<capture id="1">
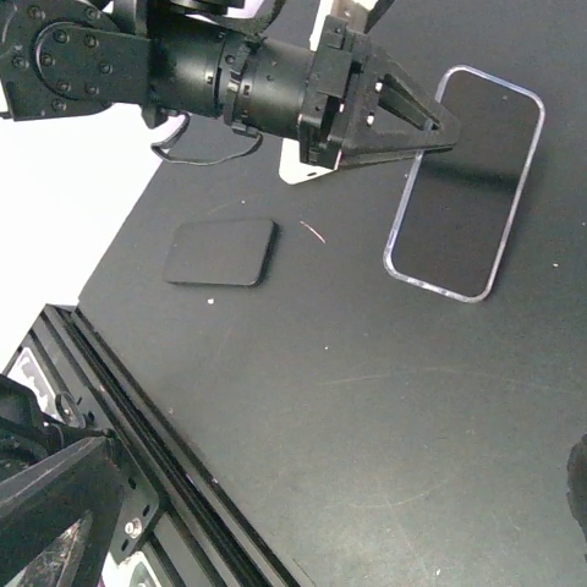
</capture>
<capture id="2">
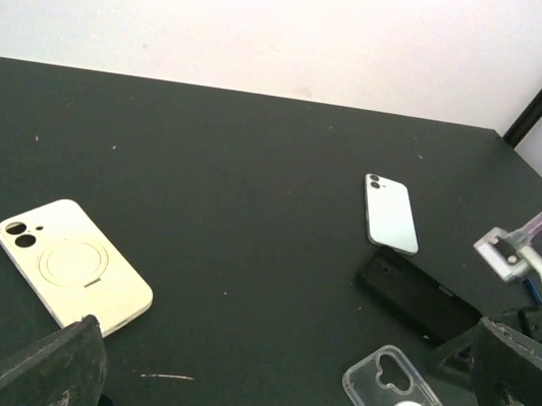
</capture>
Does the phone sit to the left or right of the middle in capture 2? Left.
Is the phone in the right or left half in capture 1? Right.
